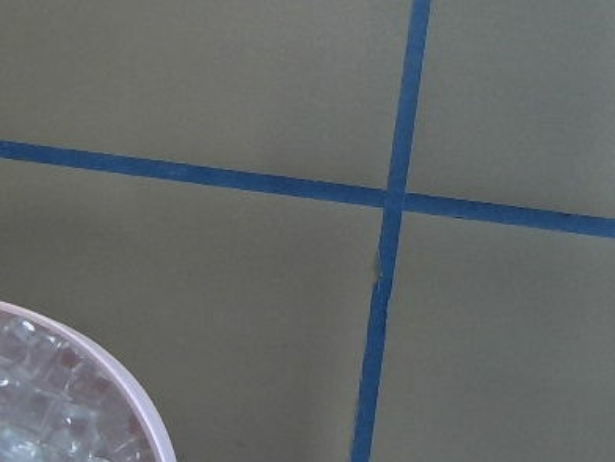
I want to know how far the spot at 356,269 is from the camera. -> Maybe 15.4 in.
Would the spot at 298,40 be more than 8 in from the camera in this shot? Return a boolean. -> True
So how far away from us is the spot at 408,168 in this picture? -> About 15.5 in.
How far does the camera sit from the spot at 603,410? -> Looks like 14.8 in.
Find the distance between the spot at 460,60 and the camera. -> The depth is 15.6 in.
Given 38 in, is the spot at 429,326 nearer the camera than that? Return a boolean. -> True
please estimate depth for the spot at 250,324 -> The camera is 15.6 in from the spot at 250,324.
